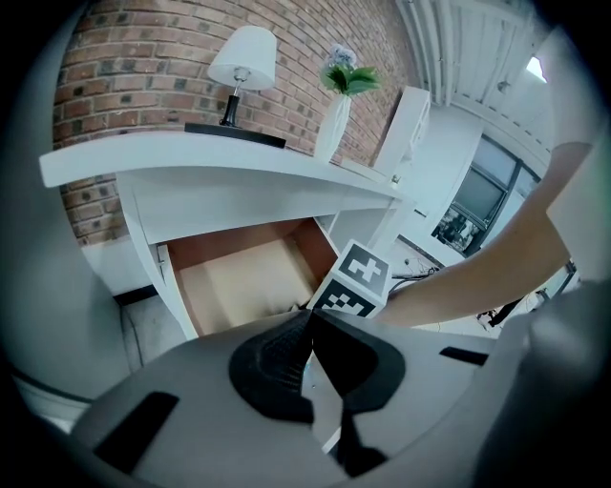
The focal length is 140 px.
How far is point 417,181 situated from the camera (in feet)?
6.388

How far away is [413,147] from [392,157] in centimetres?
43.4

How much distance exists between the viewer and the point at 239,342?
62mm

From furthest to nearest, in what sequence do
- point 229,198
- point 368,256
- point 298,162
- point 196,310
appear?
1. point 196,310
2. point 368,256
3. point 229,198
4. point 298,162

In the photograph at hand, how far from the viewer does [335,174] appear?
126mm

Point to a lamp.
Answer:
(242, 59)

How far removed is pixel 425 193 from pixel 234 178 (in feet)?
9.335

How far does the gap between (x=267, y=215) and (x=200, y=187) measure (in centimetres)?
8.7

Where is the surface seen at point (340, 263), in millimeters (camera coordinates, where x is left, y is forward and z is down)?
(-32, 136, 20)

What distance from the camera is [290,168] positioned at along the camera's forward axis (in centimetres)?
8.8

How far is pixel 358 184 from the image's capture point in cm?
16.8

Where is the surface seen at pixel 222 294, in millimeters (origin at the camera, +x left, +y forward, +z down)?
(149, 226, 92)

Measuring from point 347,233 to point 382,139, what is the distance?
1.305 metres

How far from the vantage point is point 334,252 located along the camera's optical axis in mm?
309

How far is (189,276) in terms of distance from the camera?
0.204 m

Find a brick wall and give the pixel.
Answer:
(125, 57)

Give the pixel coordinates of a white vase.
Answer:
(330,129)

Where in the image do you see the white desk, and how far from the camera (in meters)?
(190, 157), 0.046 meters

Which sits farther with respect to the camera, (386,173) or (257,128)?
(386,173)

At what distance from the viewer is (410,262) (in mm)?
1939

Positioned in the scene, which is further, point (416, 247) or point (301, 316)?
point (416, 247)
